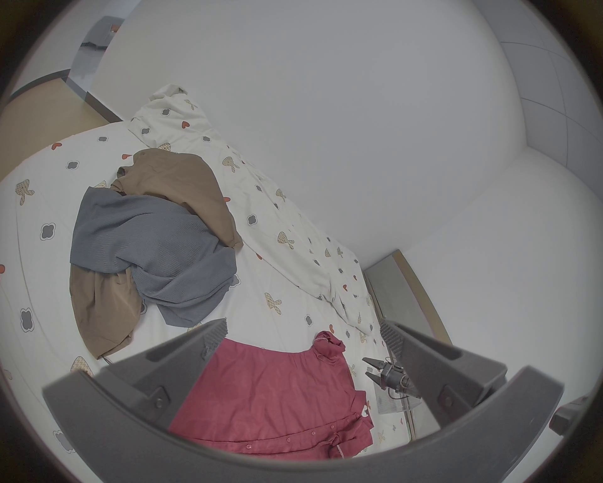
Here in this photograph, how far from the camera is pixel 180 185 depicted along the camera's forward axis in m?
0.293

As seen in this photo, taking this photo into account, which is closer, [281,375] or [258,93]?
[281,375]

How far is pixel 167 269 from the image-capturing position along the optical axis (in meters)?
0.227

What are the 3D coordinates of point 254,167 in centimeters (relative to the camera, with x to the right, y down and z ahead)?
(-27.2, -43.1, 87.3)

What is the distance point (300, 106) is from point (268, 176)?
1.397ft

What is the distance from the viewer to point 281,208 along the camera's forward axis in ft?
2.827

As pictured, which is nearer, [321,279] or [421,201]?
[321,279]

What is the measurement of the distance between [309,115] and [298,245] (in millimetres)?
668

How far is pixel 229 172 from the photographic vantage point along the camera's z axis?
2.127 ft

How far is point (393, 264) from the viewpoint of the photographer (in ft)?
4.479

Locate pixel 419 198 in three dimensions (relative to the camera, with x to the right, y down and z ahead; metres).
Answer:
(0.887, -0.327, 1.038)

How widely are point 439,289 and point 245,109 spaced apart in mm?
1795

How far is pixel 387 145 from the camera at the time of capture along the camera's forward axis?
79.6 cm

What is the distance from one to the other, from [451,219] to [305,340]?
1.665 metres

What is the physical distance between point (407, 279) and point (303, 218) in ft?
3.342

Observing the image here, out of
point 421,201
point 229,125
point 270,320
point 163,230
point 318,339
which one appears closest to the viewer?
point 163,230

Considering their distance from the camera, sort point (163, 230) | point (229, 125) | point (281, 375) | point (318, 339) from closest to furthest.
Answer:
point (163, 230)
point (281, 375)
point (318, 339)
point (229, 125)

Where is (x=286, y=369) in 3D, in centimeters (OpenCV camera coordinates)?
(-4.2, 35.3, 38.2)

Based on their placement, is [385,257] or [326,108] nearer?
[326,108]

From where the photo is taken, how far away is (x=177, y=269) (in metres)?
0.246

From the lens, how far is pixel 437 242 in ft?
4.044

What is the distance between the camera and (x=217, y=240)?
33.9cm

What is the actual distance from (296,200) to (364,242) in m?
0.687
